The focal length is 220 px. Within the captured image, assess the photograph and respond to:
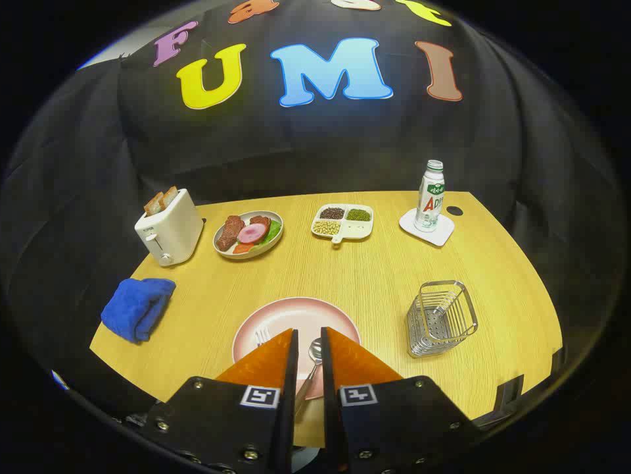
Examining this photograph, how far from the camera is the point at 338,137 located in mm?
607

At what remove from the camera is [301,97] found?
52.5cm

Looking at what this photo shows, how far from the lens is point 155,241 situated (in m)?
0.426

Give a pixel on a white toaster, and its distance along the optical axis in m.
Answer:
(169, 228), 0.434 m

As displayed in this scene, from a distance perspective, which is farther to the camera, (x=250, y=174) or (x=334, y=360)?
(x=250, y=174)

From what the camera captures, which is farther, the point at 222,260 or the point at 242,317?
the point at 222,260

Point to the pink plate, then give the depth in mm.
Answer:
[297,312], 332 mm

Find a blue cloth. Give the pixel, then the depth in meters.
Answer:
(137, 308), 0.285 meters

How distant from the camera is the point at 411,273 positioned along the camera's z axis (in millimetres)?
394

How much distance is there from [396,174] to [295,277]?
20.45 inches

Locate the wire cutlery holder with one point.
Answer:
(442,320)

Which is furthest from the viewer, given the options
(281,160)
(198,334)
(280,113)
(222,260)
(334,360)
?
(281,160)

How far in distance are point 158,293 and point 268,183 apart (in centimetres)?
54.6

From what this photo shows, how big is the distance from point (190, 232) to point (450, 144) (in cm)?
86.8

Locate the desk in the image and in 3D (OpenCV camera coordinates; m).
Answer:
[371,276], at (0.109, 0.086, 0.400)

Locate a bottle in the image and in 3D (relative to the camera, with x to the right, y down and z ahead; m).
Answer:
(430, 195), at (0.271, -0.114, 0.452)

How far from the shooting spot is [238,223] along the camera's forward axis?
0.563 metres

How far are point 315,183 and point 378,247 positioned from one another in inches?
14.54

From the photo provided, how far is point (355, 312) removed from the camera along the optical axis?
0.333 m

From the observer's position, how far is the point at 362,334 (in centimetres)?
29.5

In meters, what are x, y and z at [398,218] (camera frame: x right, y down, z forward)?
(0.230, -0.061, 0.564)

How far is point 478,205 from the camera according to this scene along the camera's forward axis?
23.04 inches

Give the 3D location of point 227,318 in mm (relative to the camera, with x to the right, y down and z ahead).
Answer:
(-154, 163, 332)
